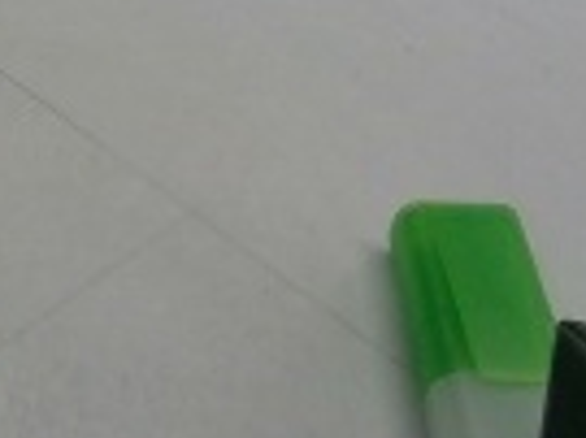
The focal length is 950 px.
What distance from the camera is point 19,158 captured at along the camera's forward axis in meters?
0.19

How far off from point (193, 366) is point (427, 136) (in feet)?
0.27

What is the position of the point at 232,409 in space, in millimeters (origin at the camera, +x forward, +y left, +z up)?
(159, 11, -33)

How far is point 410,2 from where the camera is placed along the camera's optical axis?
0.25 meters

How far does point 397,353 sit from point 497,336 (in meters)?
0.02

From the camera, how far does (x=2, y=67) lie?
0.21m

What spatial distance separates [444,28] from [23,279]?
12.9 cm

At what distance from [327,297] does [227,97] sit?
0.198ft

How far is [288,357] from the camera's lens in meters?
0.17

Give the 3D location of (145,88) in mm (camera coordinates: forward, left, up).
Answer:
(215, 34, 29)

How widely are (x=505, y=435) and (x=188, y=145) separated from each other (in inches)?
3.67

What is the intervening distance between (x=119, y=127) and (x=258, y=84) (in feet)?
0.12

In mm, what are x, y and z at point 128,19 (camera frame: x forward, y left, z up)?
(233, 41, 48)

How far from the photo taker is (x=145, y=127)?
0.676 feet

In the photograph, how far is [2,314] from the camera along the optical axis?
0.543 ft

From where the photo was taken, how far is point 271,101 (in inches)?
8.58

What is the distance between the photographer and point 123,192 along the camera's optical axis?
0.19 meters

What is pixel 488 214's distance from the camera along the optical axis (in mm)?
181
